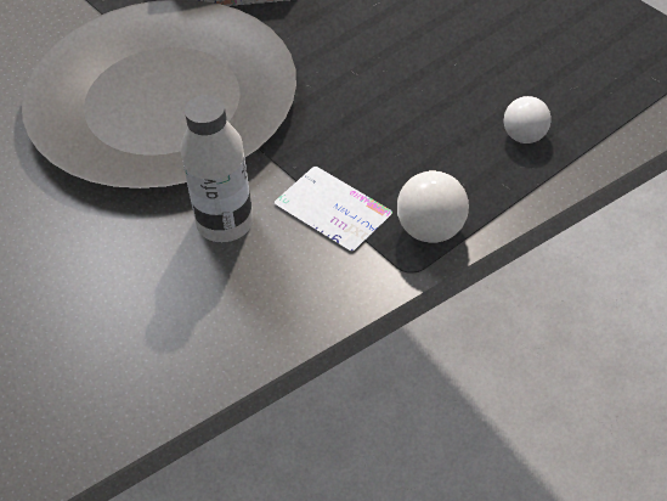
**Which is nearest the camera out of the spot at pixel (629, 1) and the bottle near (215, 172)? Tell me briefly.**
The bottle near (215, 172), it seems.

**What's the depth of the ball near (433, 207) in this frame? Tell me briefly.**
84.2cm.

**Say how far the plate near (145, 84) is from the card near (333, 208). Answer in a sentence.**
I'd say 23.4cm.

**How far does the camera sit from the card near (333, 208)? Tell me briefly.**
Looks like 91.0cm.

**What distance is the plate near (145, 84) from the camera at? Tell me briefly.**
101.2cm, roughly.

**The spot at pixel (254, 155) is how far from the camera? Tell me briefly.**
Estimated at 95.7cm.

